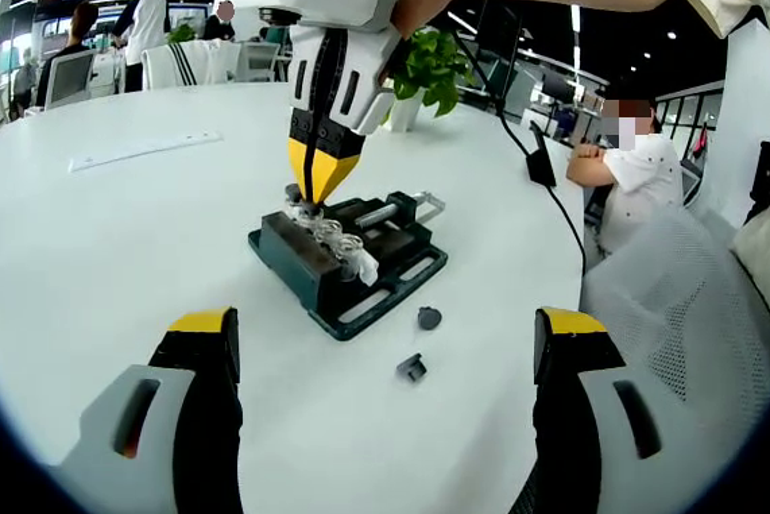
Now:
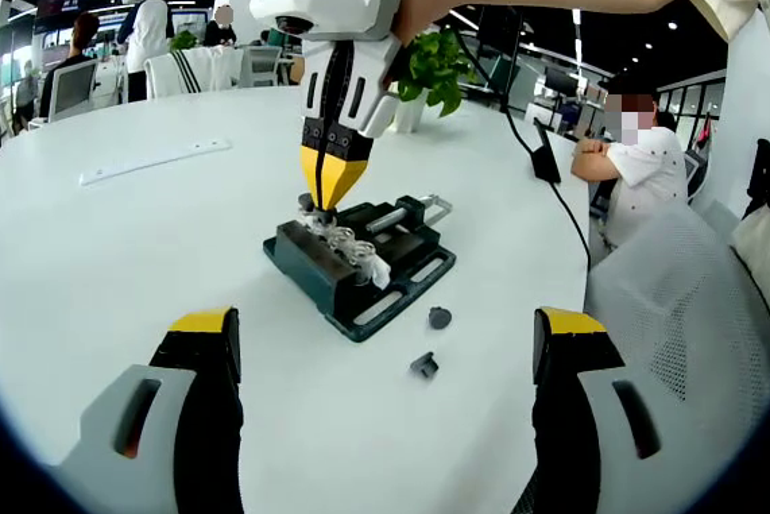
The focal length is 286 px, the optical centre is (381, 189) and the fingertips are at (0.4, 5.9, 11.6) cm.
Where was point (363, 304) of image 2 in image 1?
[349, 301]
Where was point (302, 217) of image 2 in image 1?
[289, 209]
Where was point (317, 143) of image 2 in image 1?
[306, 137]
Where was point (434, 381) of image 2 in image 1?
[422, 384]
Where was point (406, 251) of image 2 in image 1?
[395, 248]
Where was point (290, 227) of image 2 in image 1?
[276, 218]
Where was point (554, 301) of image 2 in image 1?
[554, 302]
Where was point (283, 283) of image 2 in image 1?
[268, 277]
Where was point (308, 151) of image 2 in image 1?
[296, 144]
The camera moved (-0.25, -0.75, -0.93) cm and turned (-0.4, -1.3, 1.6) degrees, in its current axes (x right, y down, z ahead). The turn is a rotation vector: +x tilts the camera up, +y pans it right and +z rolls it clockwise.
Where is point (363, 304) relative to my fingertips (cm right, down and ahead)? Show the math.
Match in image 1: (349, 301)
Lens distortion: small
Without the rotation = (349, 301) rotated by (0.4, 1.3, -1.6) degrees = (359, 299)
Shift in y = 299 - 304 = -5 px, too small to triangulate
Estimated depth ≈ 21.6 cm
Right of the camera ≈ -1.4 cm
Down from the camera ≈ 9.2 cm
From the fingertips = (right, down, depth) - fingertips = (-1.4, 9.2, 21.6) - (0.4, 5.9, 11.6) = (-1.8, 3.3, 10.0) cm
Is that point where the fingertips would close? no
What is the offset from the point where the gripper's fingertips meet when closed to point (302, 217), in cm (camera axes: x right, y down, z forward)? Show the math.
Match in image 1: (289, 209)
Lens distortion: small
Without the rotation = (289, 209) rotated by (0.4, 1.3, -1.6) degrees = (297, 209)
Shift in y = 209 - 217 = -8 px, too small to triangulate
Estimated depth ≈ 23.9 cm
Right of the camera ≈ -6.8 cm
Down from the camera ≈ 2.4 cm
From the fingertips = (right, down, depth) - fingertips = (-6.8, 2.4, 23.9) - (0.4, 5.9, 11.6) = (-7.2, -3.5, 12.3) cm
Is that point where the fingertips would close? no
